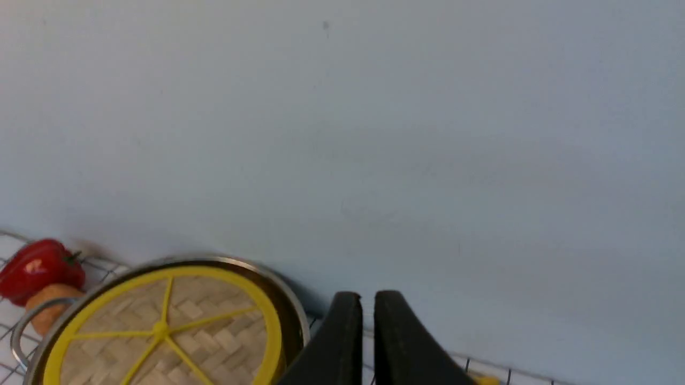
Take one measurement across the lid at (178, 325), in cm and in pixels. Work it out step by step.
True span: about 20.3 cm
Opposite edges: (65, 326), (279, 325)
Span in the image = sqrt((279 - 65)^2 + (326 - 325)^2) = 214 px
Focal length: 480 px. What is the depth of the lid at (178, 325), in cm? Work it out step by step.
Depth = focal length * true span / span in the image = 480 * 20.3 / 214 = 45.5 cm
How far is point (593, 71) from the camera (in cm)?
30.4
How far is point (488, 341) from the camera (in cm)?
52.1
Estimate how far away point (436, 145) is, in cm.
37.2
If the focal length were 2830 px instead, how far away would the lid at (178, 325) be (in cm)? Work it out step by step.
Depth = focal length * true span / span in the image = 2830 * 20.3 / 214 = 268.5 cm
